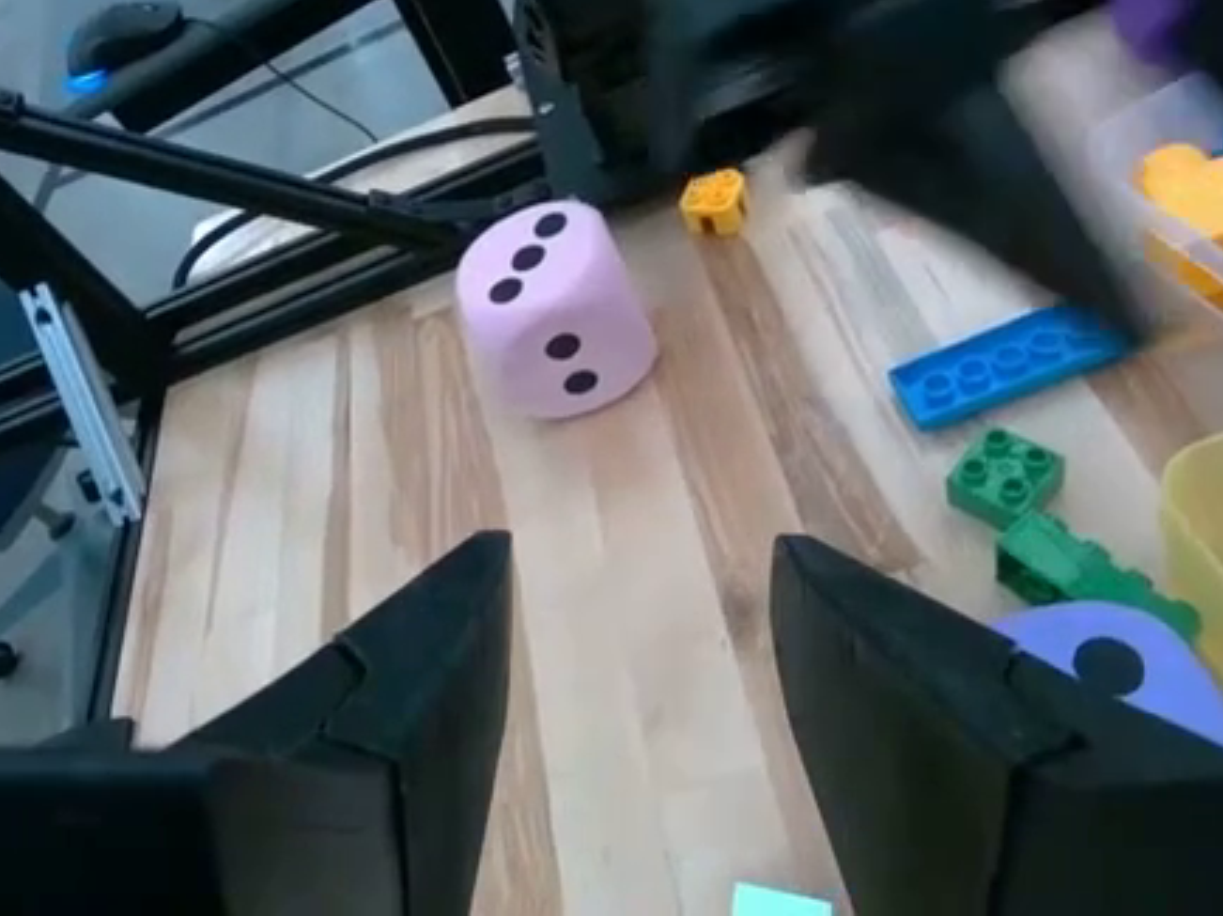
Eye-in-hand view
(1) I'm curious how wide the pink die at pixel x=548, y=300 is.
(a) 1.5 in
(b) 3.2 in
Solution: b
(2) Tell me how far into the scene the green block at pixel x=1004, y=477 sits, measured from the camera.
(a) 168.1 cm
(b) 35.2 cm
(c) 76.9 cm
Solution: b
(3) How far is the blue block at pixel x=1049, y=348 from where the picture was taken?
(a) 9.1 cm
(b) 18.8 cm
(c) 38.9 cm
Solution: c
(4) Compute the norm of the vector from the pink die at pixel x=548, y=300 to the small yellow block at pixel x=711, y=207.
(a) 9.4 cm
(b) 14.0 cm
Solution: b
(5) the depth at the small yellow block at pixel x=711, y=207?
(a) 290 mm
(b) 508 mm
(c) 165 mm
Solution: b
